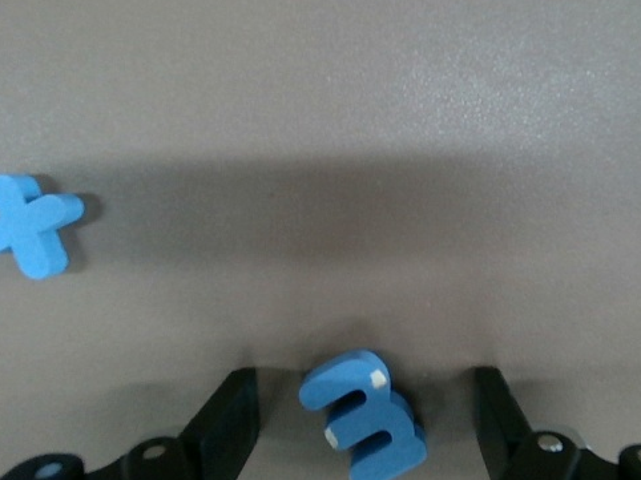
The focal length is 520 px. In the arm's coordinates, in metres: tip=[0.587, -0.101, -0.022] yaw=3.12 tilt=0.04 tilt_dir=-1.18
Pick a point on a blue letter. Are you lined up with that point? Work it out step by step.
Blue letter: at (366, 418)
Where the gripper would land: (365, 387)
Gap right in the picture ≈ 0.002 m
Gap up in the picture ≈ 0.001 m
Picture right, in the arm's axes = (cos(yaw), sin(yaw)) = (cos(3.12), sin(3.12)) = (-1.000, 0.022)
Picture up, in the arm's axes = (-sin(yaw), cos(yaw)) = (-0.022, -1.000)
Move = gap right * picture right + gap up * picture up = 0.002 * (-1.000, 0.022) + 0.001 * (-0.022, -1.000) = (-0.002, -0.001) m
Goal = tip + move = (0.587, -0.101) + (-0.002, -0.001) = (0.585, -0.102) m
Distance to move = sqrt((-0.002)^2 + (-0.001)^2) = 0.002 m
Lined up (within 0.02 m)? 0.002 < 0.02, so yes
